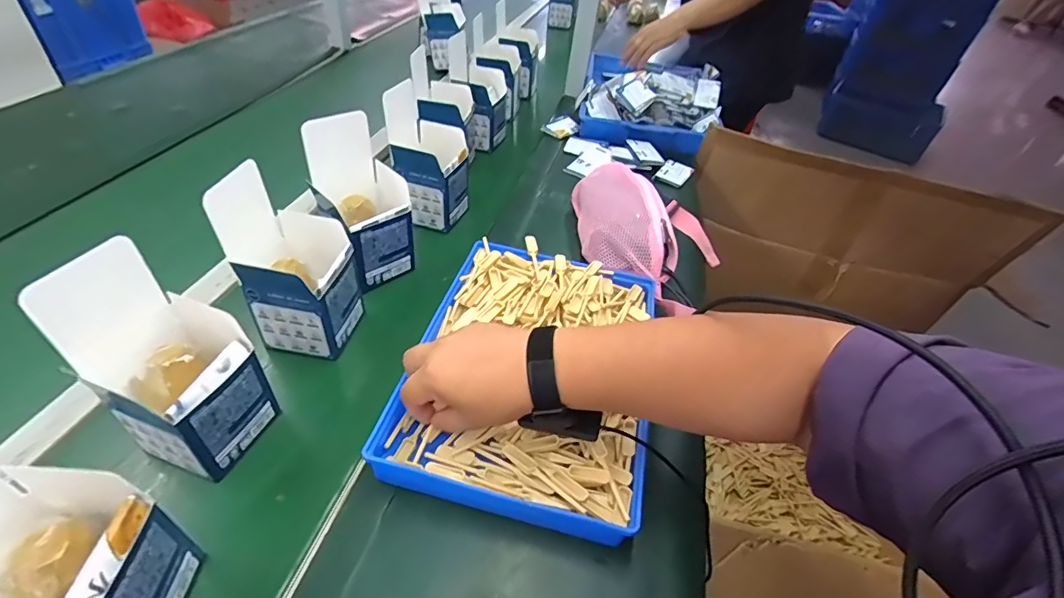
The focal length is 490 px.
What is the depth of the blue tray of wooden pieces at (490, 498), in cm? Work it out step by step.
Endpoints: (361, 448), (640, 526)
Actual span: about 30.0 cm
Apparent span = sqrt((640 - 361)^2 + (526 - 448)^2) = 290 px
Depth = focal length * actual span / apparent span = 490 * 30.0 / 290 = 50.7 cm
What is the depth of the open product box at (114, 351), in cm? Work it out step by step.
Endpoints: (68, 262), (243, 455)
Actual span: about 21.5 cm
Apparent span = sqrt((243 - 68)^2 + (455 - 262)^2) = 261 px
Depth = focal length * actual span / apparent span = 490 * 21.5 / 261 = 40.4 cm
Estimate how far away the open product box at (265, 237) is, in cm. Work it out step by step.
Endpoints: (246, 160), (335, 359)
Actual span: about 22.8 cm
Apparent span = sqrt((335 - 246)^2 + (359 - 160)^2) = 218 px
Depth = focal length * actual span / apparent span = 490 * 22.8 / 218 = 51.2 cm
